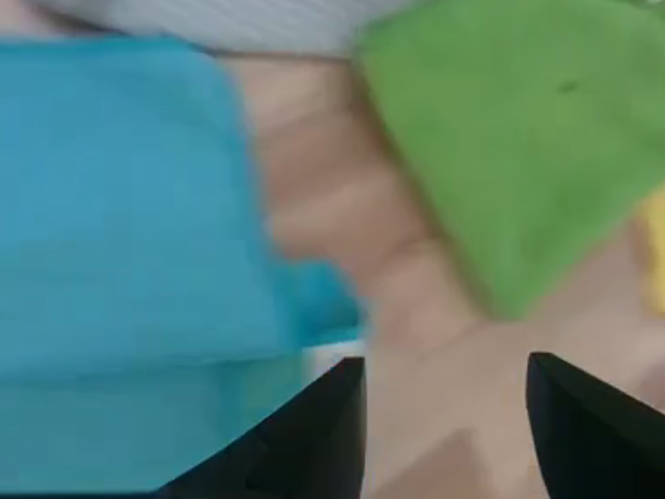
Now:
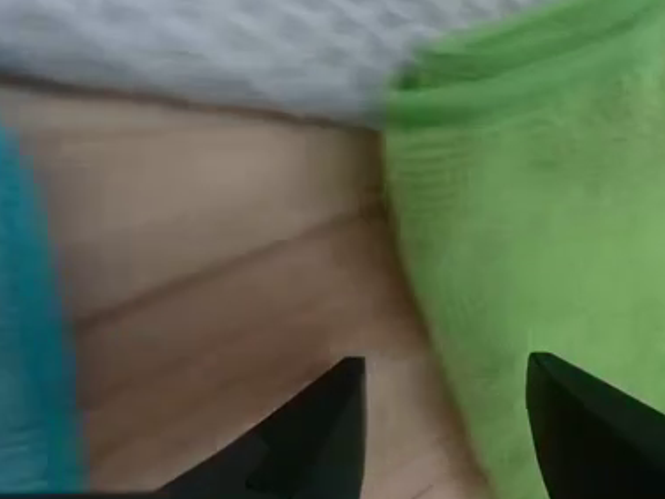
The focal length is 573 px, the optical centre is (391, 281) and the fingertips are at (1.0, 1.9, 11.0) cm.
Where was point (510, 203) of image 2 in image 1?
[421, 90]
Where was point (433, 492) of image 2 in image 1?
[416, 243]
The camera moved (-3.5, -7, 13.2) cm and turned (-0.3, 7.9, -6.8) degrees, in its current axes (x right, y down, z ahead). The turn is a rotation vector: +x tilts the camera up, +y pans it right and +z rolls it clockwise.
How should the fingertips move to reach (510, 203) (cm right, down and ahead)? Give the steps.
In image 1: (421, 90)
Lens distortion: small
Without the rotation = (421, 90) rotated by (0.3, -7.9, 6.8) degrees = (365, 87)
Disparity in x = 365 − 510 = -145 px
Pixels from centre = 365 − 391 = -26 px
Depth = (focal length × move right − pixels from centre × move ahead) / disparity = (573 × (-3.5) − (-26) × 13.2) / (-145) = (-2005.5 − (-343.2)) / (-145) = -1662.3 / (-145) = 11.5 cm
Right of the camera = (x − centre x) × depth / focal length = (510 − 391) × 11.5 / 573 = 2.4 cm
Down from the camera = (y − centre y) × depth / focal length = (203 − 281) × 11.5 / 573 = -1.6 cm
Offset = (right, down, depth) − fingertips = (2.4, -1.6, 11.5) − (1.0, 1.9, 11.0) = (1.4, -3.5, 0.5) cm
Between the fingers? no
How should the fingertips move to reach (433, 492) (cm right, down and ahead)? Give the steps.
In image 1: (416, 243)
Lens distortion: small
Without the rotation = (416, 243) rotated by (0.3, -7.9, 6.8) degrees = (342, 238)
Disparity in y = 238 − 492 = -254 px
Pixels from centre = 238 − 281 = -43 px
Depth = (focal length × move down − pixels from centre × move ahead) / disparity = (573 × (-7) − (-43) × 13.2) / (-254) = (-4011 − (-567.6)) / (-254) = -3443.4 / (-254) = 13.6 cm
Right of the camera = (x − centre x) × depth / focal length = (433 − 391) × 13.6 / 573 = 1.0 cm
Down from the camera = (y − centre y) × depth / focal length = (492 − 281) × 13.6 / 573 = 5.0 cm
Offset = (right, down, depth) − fingertips = (1.0, 5.0, 13.6) − (1.0, 1.9, 11.0) = (0.0, 3.1, 2.6) cm
Between the fingers? no
